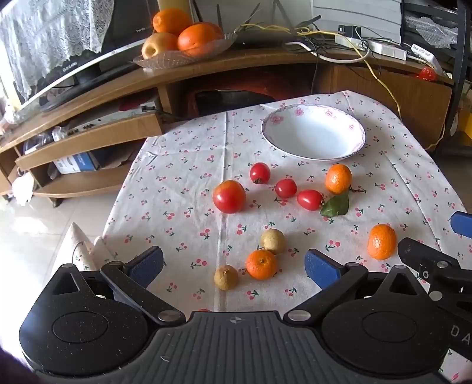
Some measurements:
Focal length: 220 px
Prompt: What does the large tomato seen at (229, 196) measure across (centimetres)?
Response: 4.2

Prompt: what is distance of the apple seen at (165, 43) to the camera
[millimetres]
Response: 357

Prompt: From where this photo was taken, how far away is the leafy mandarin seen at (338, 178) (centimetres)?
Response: 26.5

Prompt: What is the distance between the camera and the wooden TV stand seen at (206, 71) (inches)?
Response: 16.3

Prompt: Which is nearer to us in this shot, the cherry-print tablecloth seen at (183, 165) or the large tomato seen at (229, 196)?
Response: large tomato

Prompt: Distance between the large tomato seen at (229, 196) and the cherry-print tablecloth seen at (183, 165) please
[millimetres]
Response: 146

